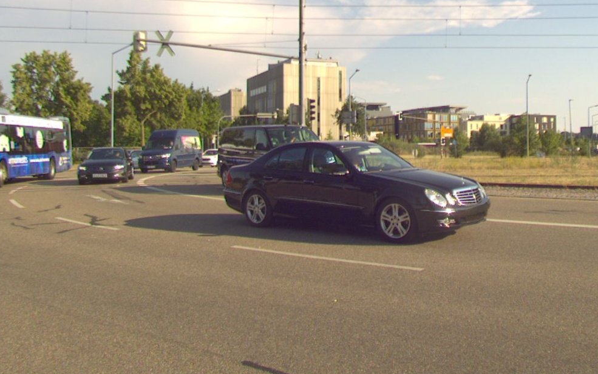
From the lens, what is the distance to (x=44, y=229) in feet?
39.2

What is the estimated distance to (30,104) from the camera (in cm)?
4795

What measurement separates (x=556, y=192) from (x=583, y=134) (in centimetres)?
6765

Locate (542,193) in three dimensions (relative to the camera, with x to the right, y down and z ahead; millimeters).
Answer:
(6386, 194, 15445)

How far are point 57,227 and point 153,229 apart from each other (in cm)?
236

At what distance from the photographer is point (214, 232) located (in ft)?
35.0

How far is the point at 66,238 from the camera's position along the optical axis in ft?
34.2

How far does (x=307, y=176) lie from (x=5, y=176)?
1957 centimetres

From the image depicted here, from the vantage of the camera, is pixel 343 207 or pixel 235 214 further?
pixel 235 214

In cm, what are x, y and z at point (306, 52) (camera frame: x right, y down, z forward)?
(39, -623, 2852)

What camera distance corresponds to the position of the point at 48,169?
98.1 ft

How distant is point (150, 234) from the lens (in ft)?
34.3

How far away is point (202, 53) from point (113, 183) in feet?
23.3

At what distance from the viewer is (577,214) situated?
11706 millimetres

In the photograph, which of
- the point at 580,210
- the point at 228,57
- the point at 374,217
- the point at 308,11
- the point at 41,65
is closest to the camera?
the point at 374,217

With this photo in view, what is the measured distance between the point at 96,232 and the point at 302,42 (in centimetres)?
1460

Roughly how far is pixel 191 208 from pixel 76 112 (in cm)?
3612

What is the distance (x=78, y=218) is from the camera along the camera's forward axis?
13664 millimetres

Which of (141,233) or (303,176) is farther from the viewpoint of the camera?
(141,233)

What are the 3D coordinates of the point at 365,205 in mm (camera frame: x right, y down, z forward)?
(971, 258, 8716)

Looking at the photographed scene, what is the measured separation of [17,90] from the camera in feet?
156

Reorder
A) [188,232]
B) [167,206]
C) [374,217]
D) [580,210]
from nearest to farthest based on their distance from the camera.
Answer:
1. [374,217]
2. [188,232]
3. [580,210]
4. [167,206]

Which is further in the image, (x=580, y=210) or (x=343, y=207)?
(x=580, y=210)
